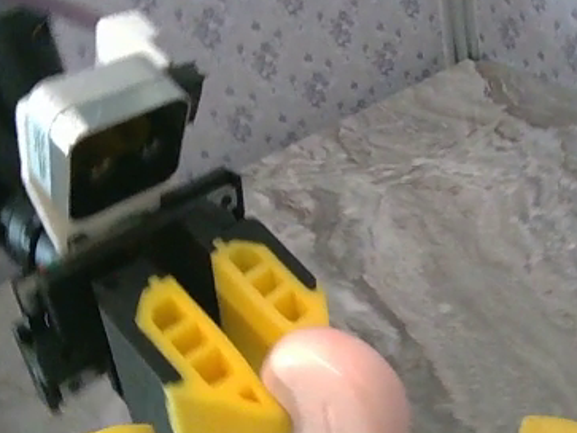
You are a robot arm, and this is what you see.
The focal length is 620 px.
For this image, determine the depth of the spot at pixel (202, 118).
about 79.1 centimeters
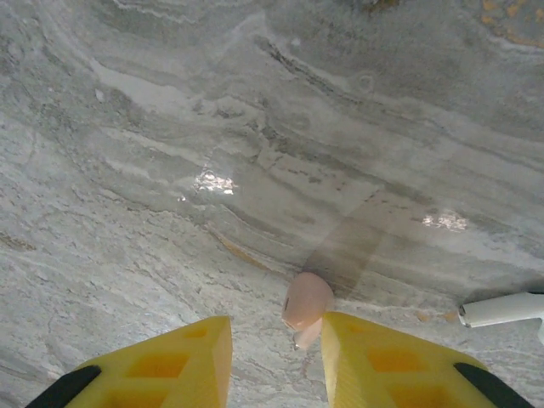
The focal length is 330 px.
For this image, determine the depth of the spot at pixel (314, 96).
about 7.5 centimeters
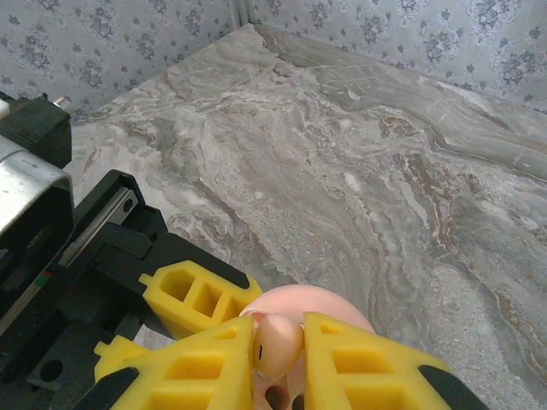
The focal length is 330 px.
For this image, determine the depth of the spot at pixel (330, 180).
about 40.9 centimeters
